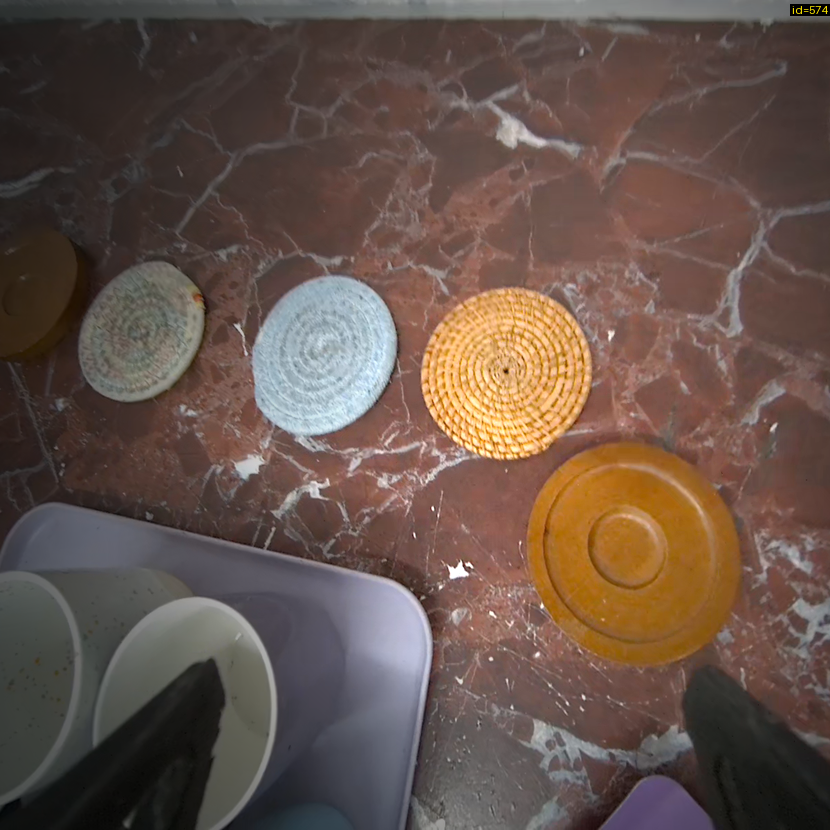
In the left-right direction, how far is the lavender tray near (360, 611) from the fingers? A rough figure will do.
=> Left 48 millimeters
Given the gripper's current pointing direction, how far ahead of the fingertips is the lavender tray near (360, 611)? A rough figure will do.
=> 140 millimeters
